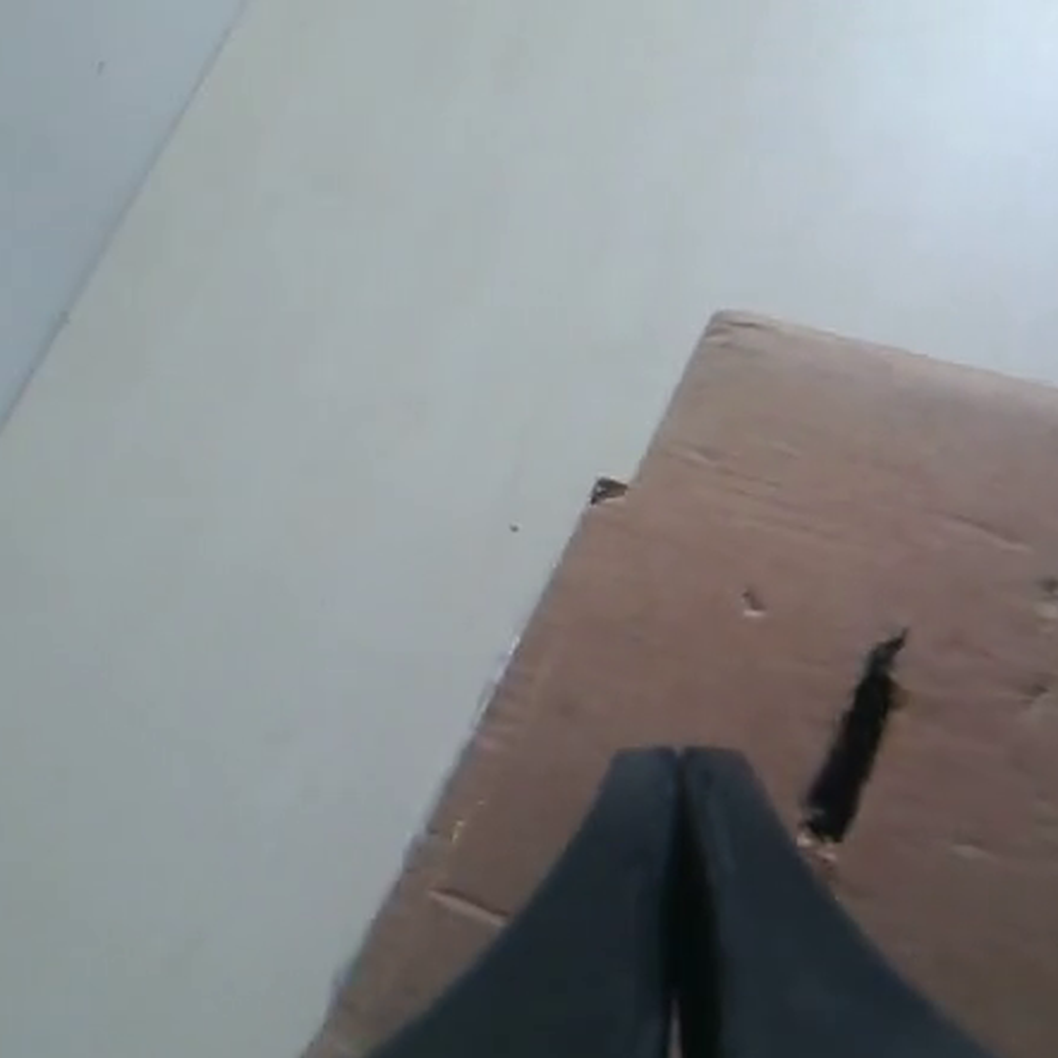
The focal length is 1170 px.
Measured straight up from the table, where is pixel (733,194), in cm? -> approx. 0.0 centimetres
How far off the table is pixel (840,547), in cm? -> approx. 10.6 centimetres
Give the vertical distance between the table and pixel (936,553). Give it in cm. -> approx. 10.6 centimetres
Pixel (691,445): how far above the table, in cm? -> approx. 10.6 centimetres
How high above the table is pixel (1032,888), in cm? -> approx. 10.7 centimetres
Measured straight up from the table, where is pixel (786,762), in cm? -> approx. 10.6 centimetres
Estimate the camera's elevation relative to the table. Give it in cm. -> approx. 33.2 centimetres
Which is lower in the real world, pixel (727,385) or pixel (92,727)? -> pixel (92,727)
